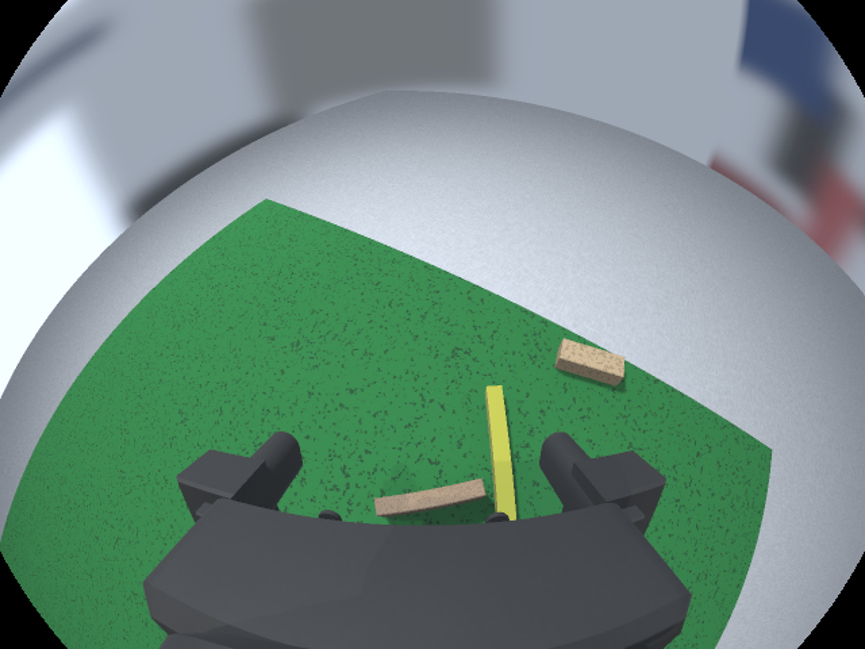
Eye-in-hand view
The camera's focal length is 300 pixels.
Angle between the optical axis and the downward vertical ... 38°
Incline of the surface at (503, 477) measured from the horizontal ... 1°
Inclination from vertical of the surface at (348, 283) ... 90°
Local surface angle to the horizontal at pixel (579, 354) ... 1°
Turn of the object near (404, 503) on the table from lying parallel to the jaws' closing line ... 11°
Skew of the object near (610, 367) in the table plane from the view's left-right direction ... 23°
